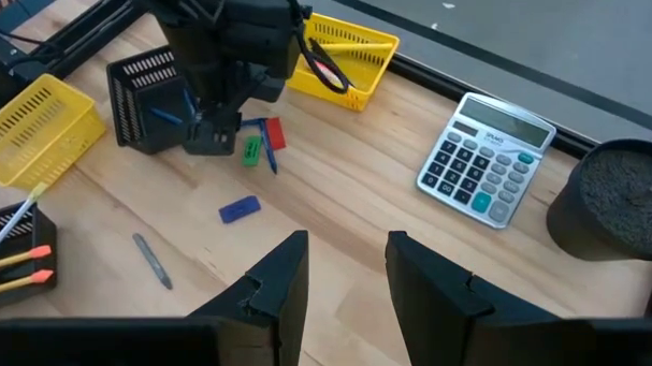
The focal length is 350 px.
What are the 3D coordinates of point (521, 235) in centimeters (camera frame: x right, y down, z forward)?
(23.1, 6.2, 41.6)

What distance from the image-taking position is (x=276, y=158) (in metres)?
0.480

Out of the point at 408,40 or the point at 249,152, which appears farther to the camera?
the point at 408,40

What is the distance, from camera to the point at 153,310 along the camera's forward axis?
39.7cm

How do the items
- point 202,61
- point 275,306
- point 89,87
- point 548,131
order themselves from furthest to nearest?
point 89,87 > point 548,131 > point 202,61 > point 275,306

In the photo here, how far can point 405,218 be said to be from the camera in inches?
17.02

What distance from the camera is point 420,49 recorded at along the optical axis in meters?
1.669

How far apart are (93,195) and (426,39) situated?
163.3 cm

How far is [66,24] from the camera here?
2.047 feet

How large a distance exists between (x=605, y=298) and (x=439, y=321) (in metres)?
0.428

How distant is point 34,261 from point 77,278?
6.2 centimetres

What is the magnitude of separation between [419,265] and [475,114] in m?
0.424

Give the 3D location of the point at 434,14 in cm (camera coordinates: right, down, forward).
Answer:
(54.5, -84.9, 176.6)

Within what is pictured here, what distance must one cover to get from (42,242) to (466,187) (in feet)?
1.662

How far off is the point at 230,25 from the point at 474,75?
153.3 cm

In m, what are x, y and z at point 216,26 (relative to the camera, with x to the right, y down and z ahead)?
(-0.093, -0.134, 0.295)

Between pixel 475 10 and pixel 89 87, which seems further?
pixel 475 10

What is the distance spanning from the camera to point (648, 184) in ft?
1.126

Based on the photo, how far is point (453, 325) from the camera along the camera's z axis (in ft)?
0.217

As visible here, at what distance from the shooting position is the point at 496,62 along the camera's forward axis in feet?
5.306

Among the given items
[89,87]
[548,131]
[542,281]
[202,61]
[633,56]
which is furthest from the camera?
[633,56]

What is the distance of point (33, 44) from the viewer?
60.6 cm

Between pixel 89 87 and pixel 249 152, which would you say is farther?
pixel 89 87
